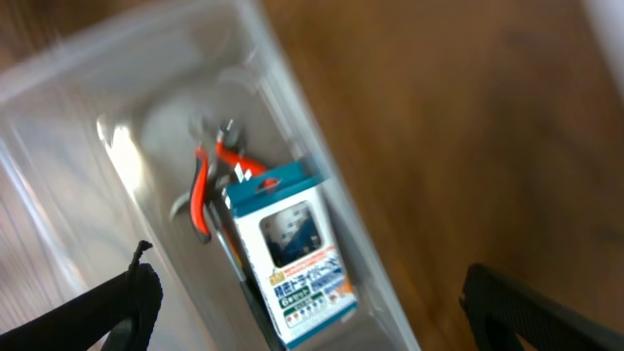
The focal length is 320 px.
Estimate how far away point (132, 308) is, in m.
0.08
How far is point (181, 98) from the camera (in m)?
0.29
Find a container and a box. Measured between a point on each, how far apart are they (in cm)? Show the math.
Container: pixel (180, 63), depth ≈ 29.2 cm
Box: pixel (276, 204), depth ≈ 26.8 cm
Offset across the image ≈ 15.7 cm
Depth offset = 29.2 − 26.8 = 2.4 cm
Total distance = √(offset across the image² + depth offset²) = √(15.7² + 2.4²) = 15.9 cm
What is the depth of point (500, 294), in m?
0.08
